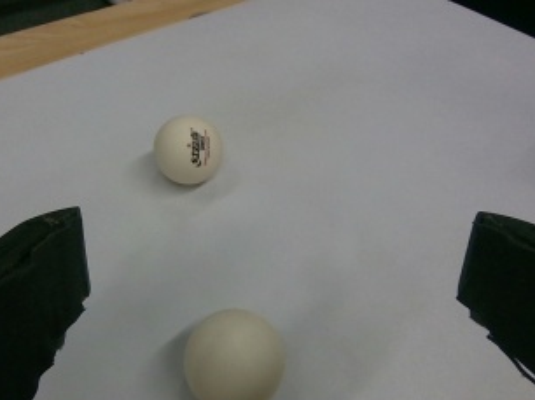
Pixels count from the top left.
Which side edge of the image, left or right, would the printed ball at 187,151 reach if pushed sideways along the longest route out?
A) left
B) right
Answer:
B
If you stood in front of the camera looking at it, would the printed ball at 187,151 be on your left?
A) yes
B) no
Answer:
B
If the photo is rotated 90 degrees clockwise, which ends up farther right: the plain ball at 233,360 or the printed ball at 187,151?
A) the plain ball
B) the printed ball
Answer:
B
